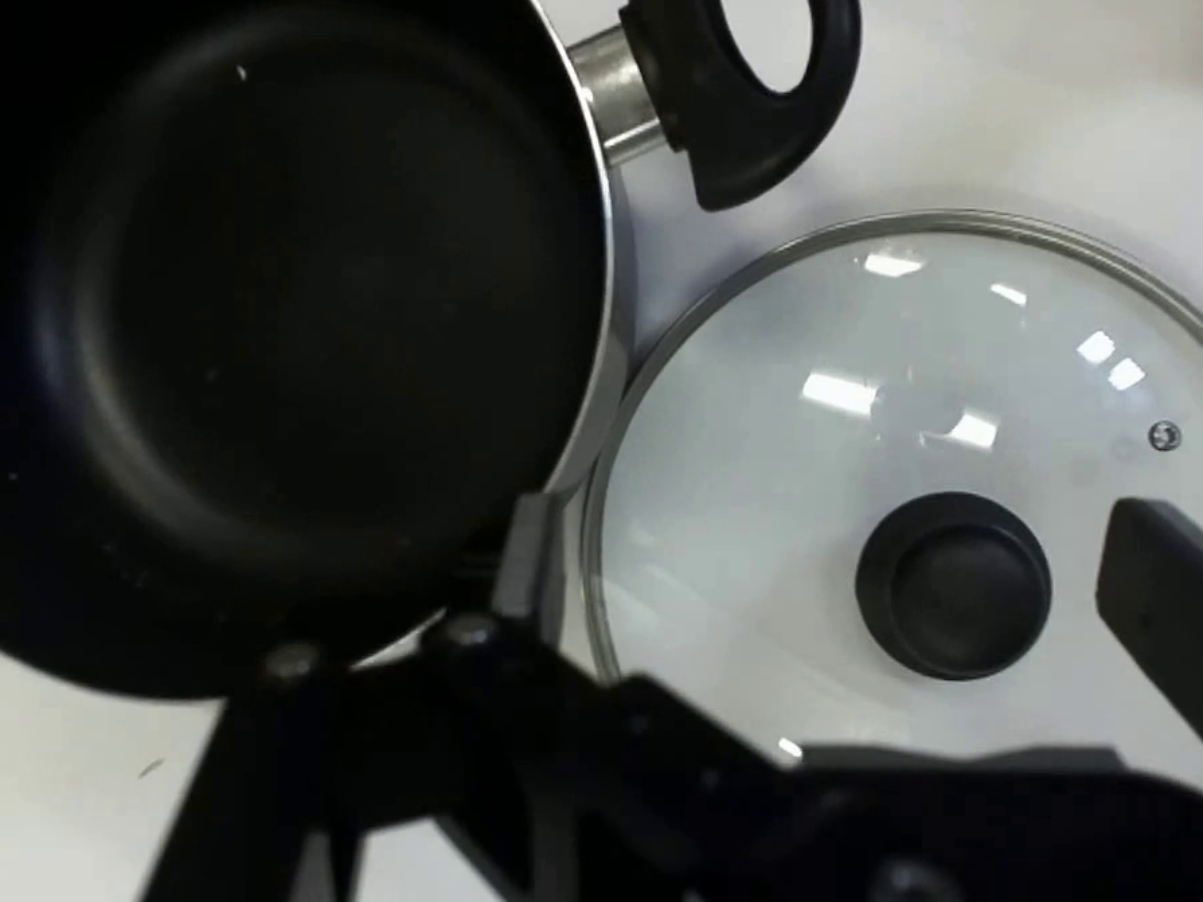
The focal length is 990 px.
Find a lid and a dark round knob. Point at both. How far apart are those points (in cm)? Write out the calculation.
Lid: at (944, 382), depth ≈ 35.5 cm
Dark round knob: at (949, 563), depth ≈ 30.6 cm
Gap in the image plane ≈ 6.0 cm
Depth gap = 35.5 - 30.6 = 4.9 cm
Distance = √(gap in the image plane² + depth gap²) = √(6.0² + 4.9²) = 7.7 cm
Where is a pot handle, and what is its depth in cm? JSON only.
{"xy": [746, 131], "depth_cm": 25.0}
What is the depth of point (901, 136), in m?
0.358
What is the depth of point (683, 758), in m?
0.088
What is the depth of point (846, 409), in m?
0.360
